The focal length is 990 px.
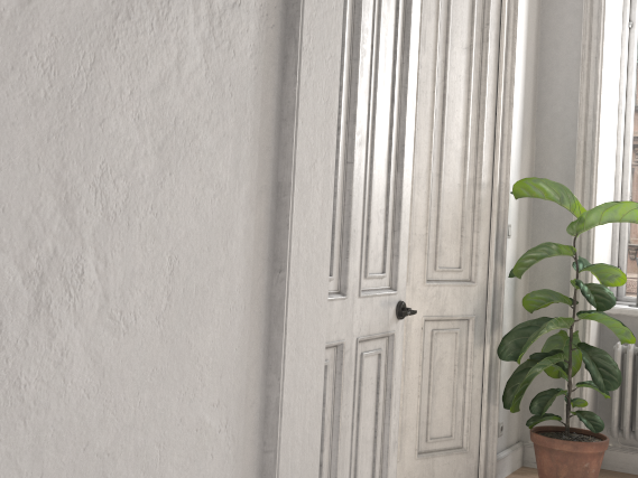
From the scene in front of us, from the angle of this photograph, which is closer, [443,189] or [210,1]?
[210,1]

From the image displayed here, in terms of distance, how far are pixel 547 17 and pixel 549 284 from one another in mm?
1551

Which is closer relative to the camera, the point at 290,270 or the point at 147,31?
the point at 147,31

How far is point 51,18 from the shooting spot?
87.8 inches

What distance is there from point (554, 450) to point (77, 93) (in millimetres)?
3622

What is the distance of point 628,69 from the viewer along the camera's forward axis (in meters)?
6.11

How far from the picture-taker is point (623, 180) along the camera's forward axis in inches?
241

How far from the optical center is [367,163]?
3.85 metres

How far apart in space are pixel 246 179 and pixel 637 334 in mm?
3569

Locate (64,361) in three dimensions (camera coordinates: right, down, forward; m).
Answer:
(-0.61, 0.29, 2.34)

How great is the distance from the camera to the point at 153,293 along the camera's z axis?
8.67 feet

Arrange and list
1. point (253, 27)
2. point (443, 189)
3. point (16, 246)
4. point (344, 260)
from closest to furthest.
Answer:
point (16, 246) < point (253, 27) < point (344, 260) < point (443, 189)

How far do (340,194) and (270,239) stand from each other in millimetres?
595

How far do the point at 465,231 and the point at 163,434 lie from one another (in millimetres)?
2756

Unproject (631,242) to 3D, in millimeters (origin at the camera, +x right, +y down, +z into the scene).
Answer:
(1868, 16, 6112)

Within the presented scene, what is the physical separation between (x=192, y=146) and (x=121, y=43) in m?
0.41

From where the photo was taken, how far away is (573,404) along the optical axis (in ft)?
18.0

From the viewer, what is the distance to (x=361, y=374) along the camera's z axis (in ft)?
13.0

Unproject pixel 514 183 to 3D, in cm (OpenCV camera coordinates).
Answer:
(107, -31, 555)

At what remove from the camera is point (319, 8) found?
11.1ft

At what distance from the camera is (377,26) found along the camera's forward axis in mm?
3927

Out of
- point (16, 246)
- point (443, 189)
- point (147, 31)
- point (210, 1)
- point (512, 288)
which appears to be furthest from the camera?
point (512, 288)

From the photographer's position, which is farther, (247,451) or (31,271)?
(247,451)
